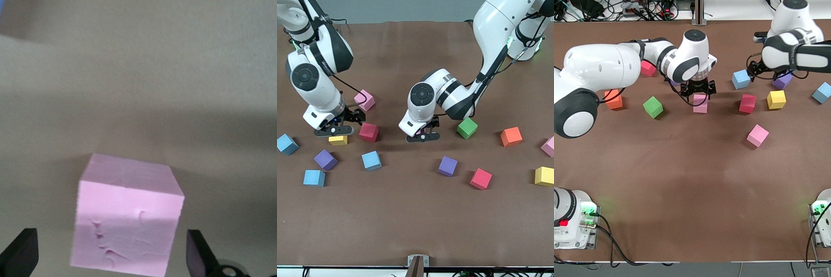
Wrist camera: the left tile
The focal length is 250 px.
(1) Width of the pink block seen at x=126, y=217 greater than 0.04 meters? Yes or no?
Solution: yes
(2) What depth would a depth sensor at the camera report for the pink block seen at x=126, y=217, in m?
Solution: It's about 0.153 meters away.
